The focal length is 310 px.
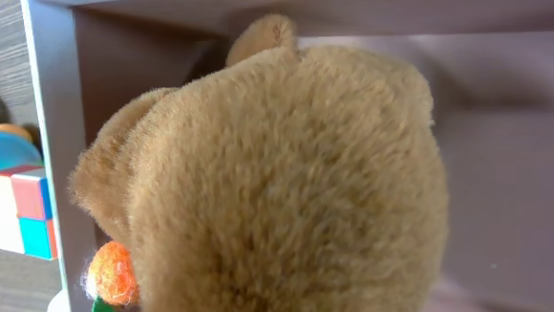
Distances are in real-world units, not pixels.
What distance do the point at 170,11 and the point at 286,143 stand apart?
0.222ft

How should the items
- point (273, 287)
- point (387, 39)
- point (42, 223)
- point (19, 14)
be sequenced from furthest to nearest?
point (19, 14)
point (42, 223)
point (387, 39)
point (273, 287)

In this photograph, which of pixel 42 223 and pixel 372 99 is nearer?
pixel 372 99

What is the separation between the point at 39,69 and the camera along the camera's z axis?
90mm

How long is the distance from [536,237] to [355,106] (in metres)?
0.135

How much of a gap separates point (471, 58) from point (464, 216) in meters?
0.072

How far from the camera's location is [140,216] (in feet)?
0.208

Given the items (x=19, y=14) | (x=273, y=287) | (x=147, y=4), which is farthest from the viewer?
(x=19, y=14)

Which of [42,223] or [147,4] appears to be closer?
[147,4]

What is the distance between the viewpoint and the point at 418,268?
65 millimetres

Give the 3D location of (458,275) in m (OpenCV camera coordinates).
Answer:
(0.090, 0.059, 0.155)

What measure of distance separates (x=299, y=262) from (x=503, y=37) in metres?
0.134

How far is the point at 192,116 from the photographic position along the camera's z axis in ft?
0.210

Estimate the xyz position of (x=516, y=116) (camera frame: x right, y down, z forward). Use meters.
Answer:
(0.102, -0.017, 0.134)

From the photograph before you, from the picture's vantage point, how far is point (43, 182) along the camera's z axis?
0.171 meters

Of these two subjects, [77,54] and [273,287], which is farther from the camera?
[77,54]

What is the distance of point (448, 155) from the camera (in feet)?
0.476

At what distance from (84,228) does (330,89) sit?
98 mm

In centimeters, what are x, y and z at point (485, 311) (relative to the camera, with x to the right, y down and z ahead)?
(10.3, 7.7, 15.4)

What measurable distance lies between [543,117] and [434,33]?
2.26 inches

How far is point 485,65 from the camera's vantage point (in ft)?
0.437

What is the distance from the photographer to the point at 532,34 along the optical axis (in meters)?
0.126

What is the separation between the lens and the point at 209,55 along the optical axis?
15.2 cm
